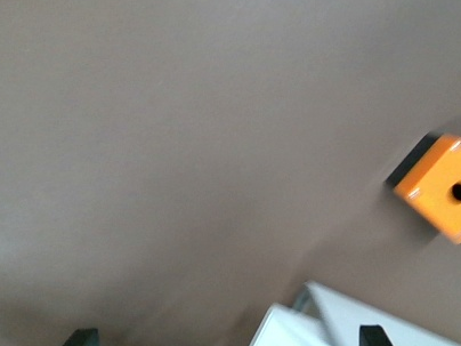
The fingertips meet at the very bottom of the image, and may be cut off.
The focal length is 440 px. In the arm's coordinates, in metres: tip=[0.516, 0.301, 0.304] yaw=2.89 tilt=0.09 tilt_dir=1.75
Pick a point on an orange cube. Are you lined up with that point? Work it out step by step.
Orange cube: at (444, 178)
Where the gripper would land: (234, 174)
Offset right in the picture ≈ 0.198 m
Offset up in the picture ≈ 0.004 m
Picture right, in the arm's axes = (cos(yaw), sin(yaw)) = (cos(2.89), sin(2.89)) = (-0.969, 0.249)
Picture up, in the arm's axes = (-sin(yaw), cos(yaw)) = (-0.249, -0.969)
Move = offset right × picture right + offset up × picture up = 0.198 × (-0.969, 0.249) + 0.004 × (-0.249, -0.969) = (-0.193, 0.045) m
Goal = tip + move = (0.516, 0.301) + (-0.193, 0.045) = (0.323, 0.346) m
Distance to move = √((-0.193)² + 0.045²) = 0.198 m
Lined up (within 0.02 m)? 0.198 ≥ 0.02, so no
